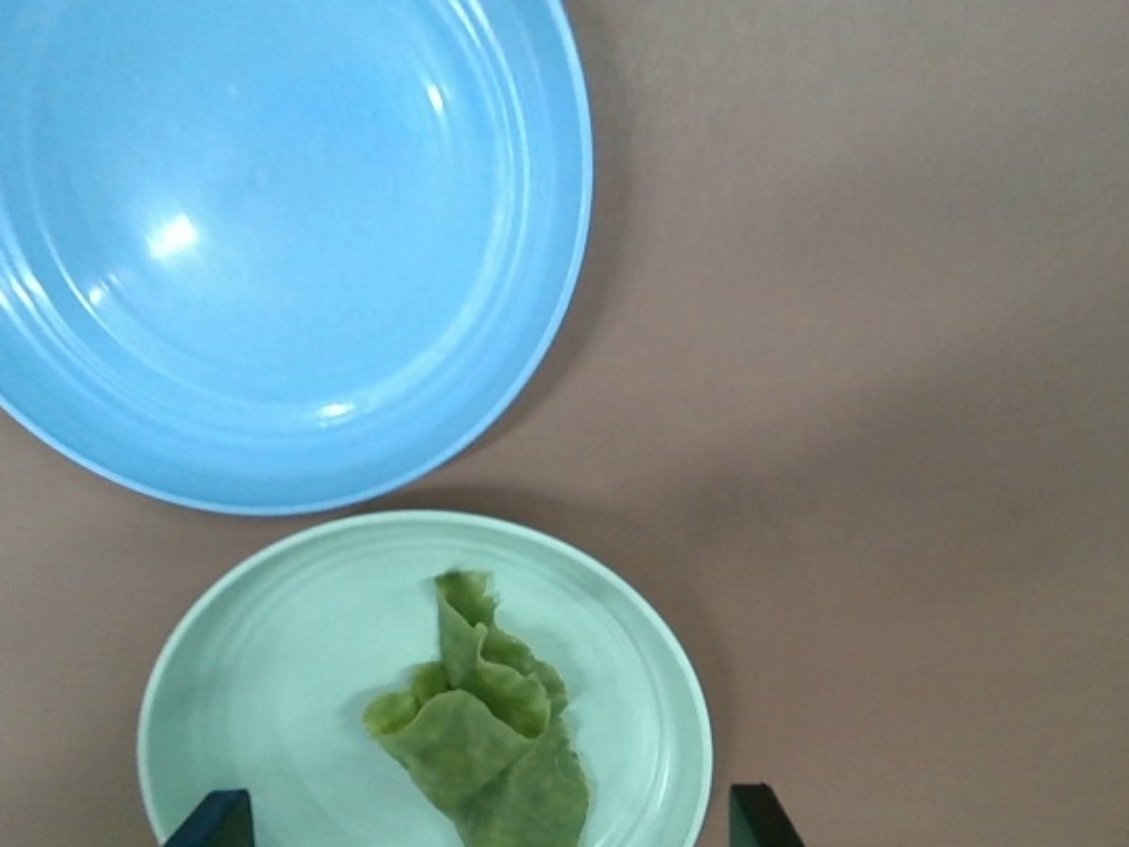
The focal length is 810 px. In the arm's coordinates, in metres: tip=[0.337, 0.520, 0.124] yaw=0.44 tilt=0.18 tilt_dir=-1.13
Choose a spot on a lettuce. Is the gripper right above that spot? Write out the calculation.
Lettuce: pixel (493, 741)
Where the gripper would land: (511, 581)
Offset right in the image ≈ -0.007 m
Offset up in the image ≈ -0.045 m
Image right, in the arm's axes = (cos(yaw), sin(yaw)) = (cos(0.44), sin(0.44)) = (0.905, 0.426)
Image up, in the arm's axes = (-sin(yaw), cos(yaw)) = (-0.426, 0.905)
Move = offset right × image right + offset up × image up = -0.007 × (0.905, 0.426) + (-0.045) × (-0.426, 0.905) = (0.013, -0.044) m
New position = tip + move = (0.337, 0.520) + (0.013, -0.044) = (0.350, 0.476) m
Length of the move = √(0.013² + (-0.044)²) = 0.046 m
Lined up (within 0.02 m)? 0.046 ≥ 0.02, so no
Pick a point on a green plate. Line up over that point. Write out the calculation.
Green plate: pixel (251, 689)
Where the gripper would land: (511, 581)
Offset right in the image ≈ -0.094 m
Offset up in the image ≈ -0.041 m
Image right, in the arm's axes = (cos(yaw), sin(yaw)) = (cos(0.44), sin(0.44)) = (0.905, 0.426)
Image up, in the arm's axes = (-sin(yaw), cos(yaw)) = (-0.426, 0.905)
Move = offset right × image right + offset up × image up = -0.094 × (0.905, 0.426) + (-0.041) × (-0.426, 0.905) = (-0.068, -0.077) m
New position = tip + move = (0.337, 0.520) + (-0.068, -0.077) = (0.269, 0.443) m
Length of the move = √((-0.068)² + (-0.077)²) = 0.103 m
Lined up already (within 0.02 m)? 0.103 ≥ 0.02, so no
